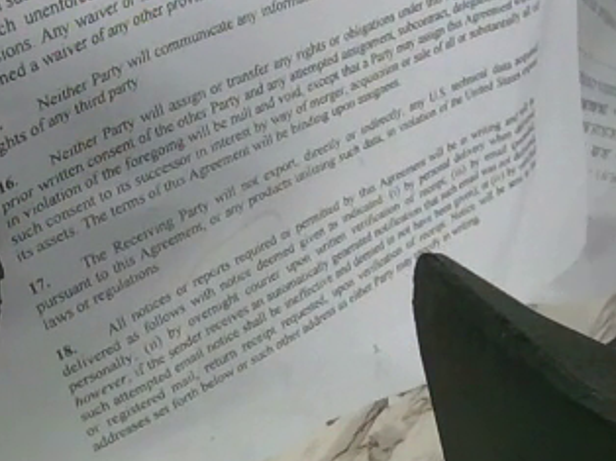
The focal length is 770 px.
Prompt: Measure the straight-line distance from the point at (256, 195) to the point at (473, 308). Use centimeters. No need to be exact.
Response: About 8 centimeters, straight-line.

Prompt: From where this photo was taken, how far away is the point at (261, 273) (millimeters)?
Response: Around 200 millimeters.

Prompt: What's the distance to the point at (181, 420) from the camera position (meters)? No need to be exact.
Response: It's roughly 0.20 meters from the lens.

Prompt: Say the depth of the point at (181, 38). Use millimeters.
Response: Approximately 156 millimeters.

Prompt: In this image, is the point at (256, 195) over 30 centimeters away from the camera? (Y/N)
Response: N

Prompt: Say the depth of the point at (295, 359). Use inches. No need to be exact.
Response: It's about 9 inches away.

